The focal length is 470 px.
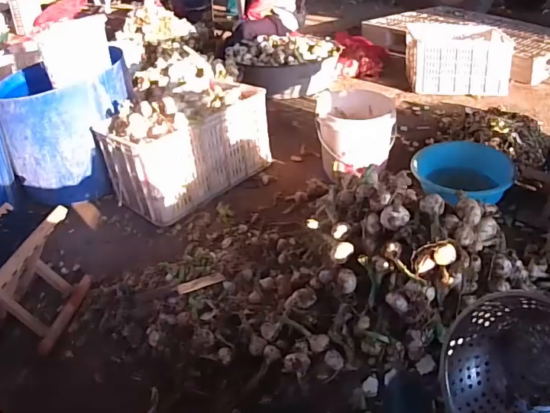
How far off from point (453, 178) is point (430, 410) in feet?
3.041

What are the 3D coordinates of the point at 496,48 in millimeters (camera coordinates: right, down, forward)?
(1187, -844, 2239)

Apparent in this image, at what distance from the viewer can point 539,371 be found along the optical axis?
62.2cm

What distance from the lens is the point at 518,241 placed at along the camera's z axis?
1.278m

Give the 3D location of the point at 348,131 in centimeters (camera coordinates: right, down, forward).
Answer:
(24.0, -24.6, 152.7)

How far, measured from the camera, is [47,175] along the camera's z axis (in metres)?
1.662

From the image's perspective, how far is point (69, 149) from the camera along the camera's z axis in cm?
161.4

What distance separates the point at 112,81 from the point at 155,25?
1.763 meters

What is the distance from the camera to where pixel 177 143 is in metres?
1.440

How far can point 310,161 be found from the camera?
1771 mm

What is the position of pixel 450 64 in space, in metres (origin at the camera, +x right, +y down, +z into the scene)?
(0.902, -0.732, 2.242)

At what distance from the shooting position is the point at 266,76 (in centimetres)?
230.8

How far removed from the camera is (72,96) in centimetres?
150.4

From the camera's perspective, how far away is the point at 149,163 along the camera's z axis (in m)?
1.413
